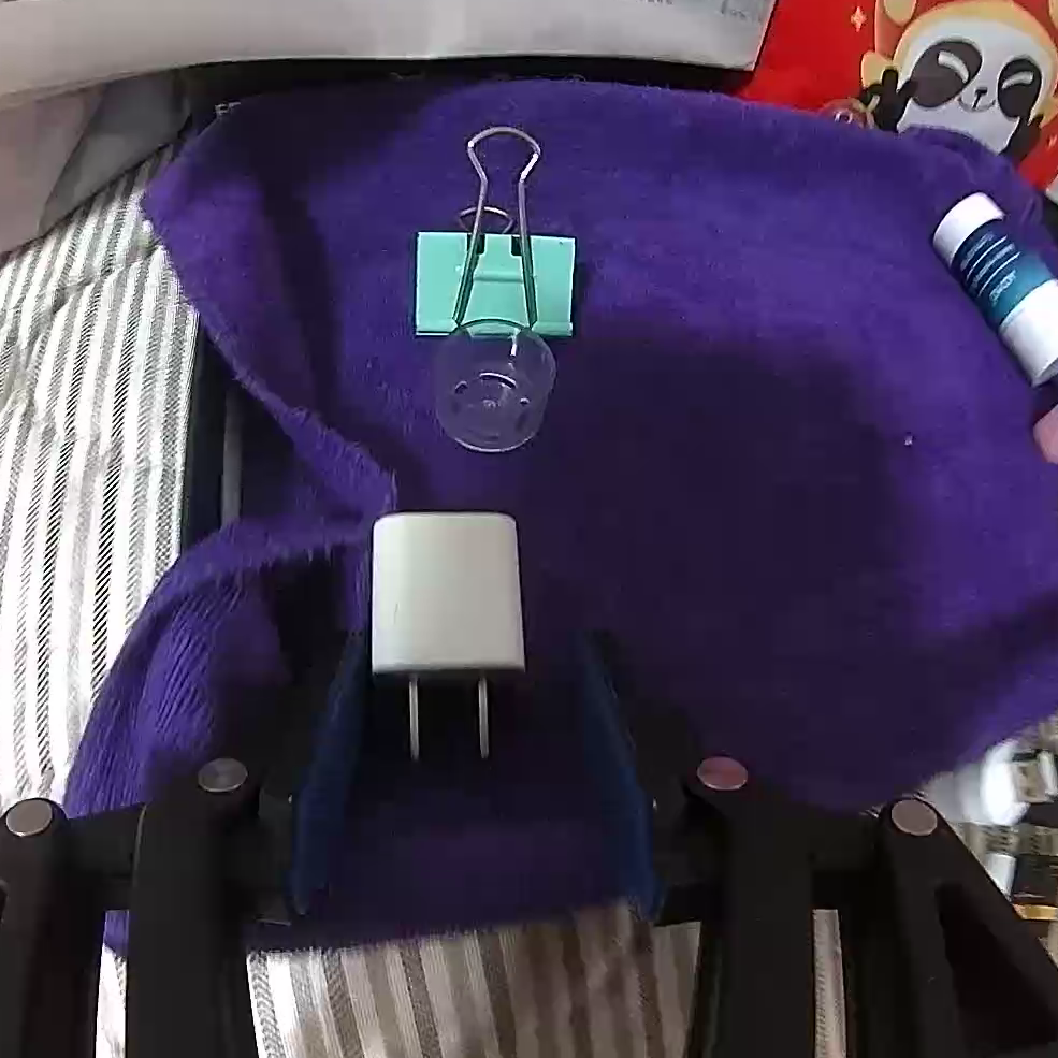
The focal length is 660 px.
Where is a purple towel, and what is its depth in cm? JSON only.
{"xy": [782, 475], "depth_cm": 16.0}
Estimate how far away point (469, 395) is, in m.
0.163
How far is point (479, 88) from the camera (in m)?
0.180
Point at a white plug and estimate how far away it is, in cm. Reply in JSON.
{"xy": [448, 591], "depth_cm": 11.4}
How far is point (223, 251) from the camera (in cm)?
14.0
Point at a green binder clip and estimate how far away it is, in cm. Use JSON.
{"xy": [513, 276], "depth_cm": 16.5}
